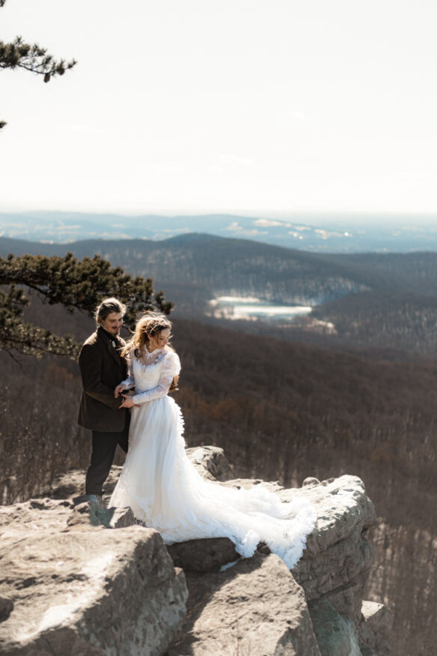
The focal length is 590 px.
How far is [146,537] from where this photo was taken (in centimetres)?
658

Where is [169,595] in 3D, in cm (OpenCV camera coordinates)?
(-55, 301, 667)

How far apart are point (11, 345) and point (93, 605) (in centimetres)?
846

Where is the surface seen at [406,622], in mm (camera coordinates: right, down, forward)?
(21548, 33746, 67962)

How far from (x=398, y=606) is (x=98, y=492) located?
231 feet

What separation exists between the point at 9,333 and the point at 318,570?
7.81 metres

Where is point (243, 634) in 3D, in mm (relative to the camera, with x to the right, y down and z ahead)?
(311, 3750, 7257)

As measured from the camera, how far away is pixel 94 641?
554cm

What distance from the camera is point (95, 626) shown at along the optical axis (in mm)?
5617

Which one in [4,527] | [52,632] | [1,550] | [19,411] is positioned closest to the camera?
[52,632]

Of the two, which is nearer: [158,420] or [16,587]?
[16,587]

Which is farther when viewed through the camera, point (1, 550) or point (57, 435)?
point (57, 435)

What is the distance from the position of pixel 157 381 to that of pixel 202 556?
103 inches

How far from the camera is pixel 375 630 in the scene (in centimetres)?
1217

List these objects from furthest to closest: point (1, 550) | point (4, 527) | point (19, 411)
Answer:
point (19, 411), point (4, 527), point (1, 550)

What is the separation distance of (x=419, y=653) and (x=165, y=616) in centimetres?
6960

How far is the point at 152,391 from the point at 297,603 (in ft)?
11.3

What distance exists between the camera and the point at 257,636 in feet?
23.6

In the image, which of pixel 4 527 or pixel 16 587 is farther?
pixel 4 527

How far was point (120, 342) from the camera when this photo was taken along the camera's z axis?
9258mm

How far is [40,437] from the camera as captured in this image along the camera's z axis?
51530 mm

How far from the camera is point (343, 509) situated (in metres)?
9.92

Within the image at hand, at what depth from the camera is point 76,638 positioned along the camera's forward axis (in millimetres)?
5371
